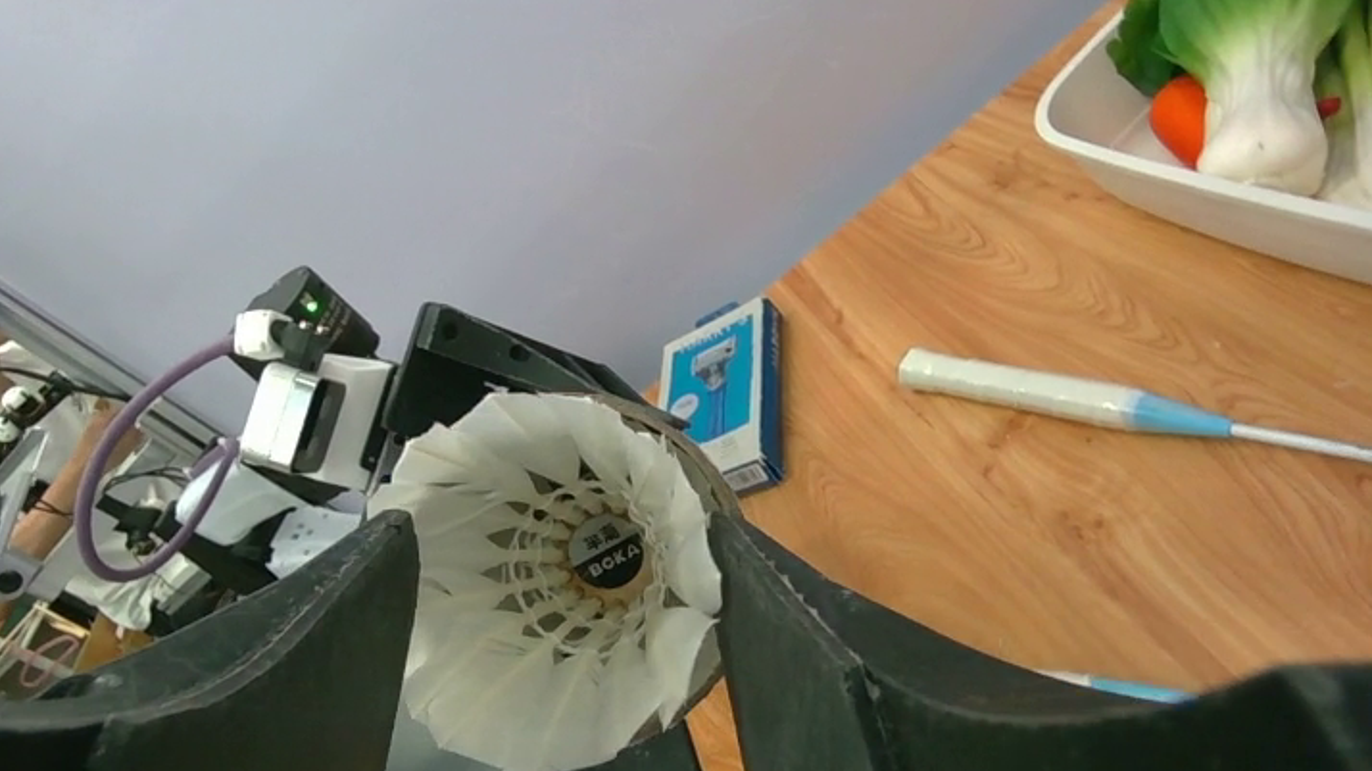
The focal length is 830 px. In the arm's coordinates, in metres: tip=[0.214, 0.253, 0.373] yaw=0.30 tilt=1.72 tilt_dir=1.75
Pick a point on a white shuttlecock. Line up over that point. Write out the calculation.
White shuttlecock: pixel (546, 497)
Going straight down, the gripper lands at: (637, 607)
Error right in the picture ~ -0.007 m
Error up in the picture ~ 0.019 m
Picture right, in the arm's axes = (cos(yaw), sin(yaw)) = (cos(0.30), sin(0.30)) = (0.955, 0.296)
Picture up, in the arm's axes = (-sin(yaw), cos(yaw)) = (-0.296, 0.955)
Move = error right * picture right + error up * picture up = -0.007 * (0.955, 0.296) + 0.019 * (-0.296, 0.955) = (-0.012, 0.016) m
New position = tip + move = (0.214, 0.253) + (-0.012, 0.016) = (0.202, 0.269) m
Distance to move = sqrt((-0.012)**2 + 0.016**2) = 0.02000 m
Lined up before the move (within 0.02 m)? 0.02000 >= 0.02, so no
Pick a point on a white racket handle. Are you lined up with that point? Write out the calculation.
White racket handle: pixel (1084, 400)
Going straight down, the gripper lands at: (637, 607)
Error right in the picture ~ 0.118 m
Error up in the picture ~ 0.279 m
Picture right, in the arm's axes = (cos(yaw), sin(yaw)) = (cos(0.30), sin(0.30)) = (0.955, 0.296)
Picture up, in the arm's axes = (-sin(yaw), cos(yaw)) = (-0.296, 0.955)
Move = error right * picture right + error up * picture up = 0.118 * (0.955, 0.296) + 0.279 * (-0.296, 0.955) = (0.030, 0.301) m
New position = tip + move = (0.214, 0.253) + (0.030, 0.301) = (0.244, 0.554) m
Distance to move = sqrt(0.030**2 + 0.301**2) = 0.302 m
Lined up (within 0.02 m)? 0.302 >= 0.02, so no
